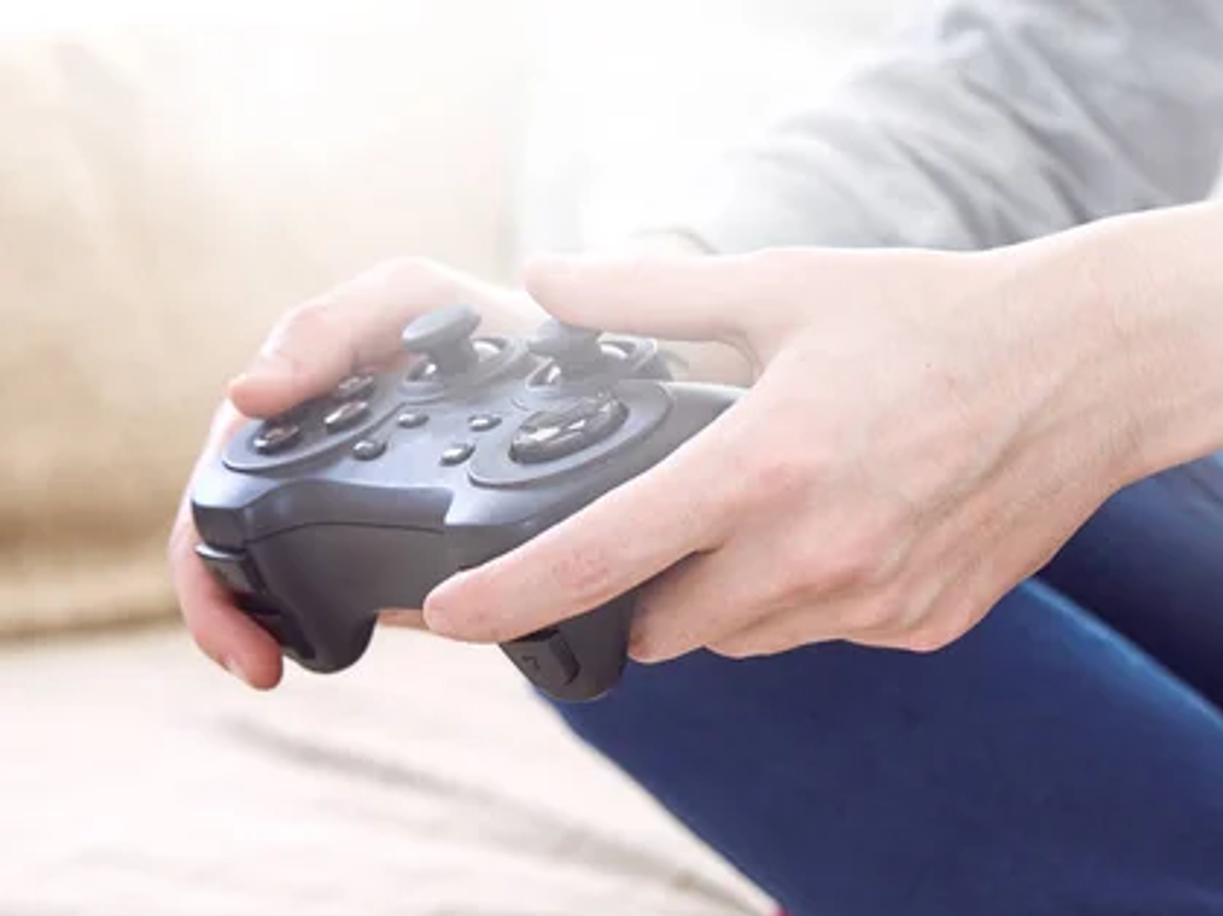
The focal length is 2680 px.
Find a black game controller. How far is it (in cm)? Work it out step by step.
Pixel: (442, 488)
Edge pixels: (208, 564), (734, 389)
Apparent size = sqrt((734 - 208)^2 + (564 - 389)^2) = 554 px
Real size: about 13.0 cm
Distance from the camera = focal length * real size / apparent size = 2680 * 13.0 / 554 = 62.9 cm
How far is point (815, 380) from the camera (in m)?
0.58
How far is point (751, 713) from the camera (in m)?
0.73
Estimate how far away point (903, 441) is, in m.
0.58
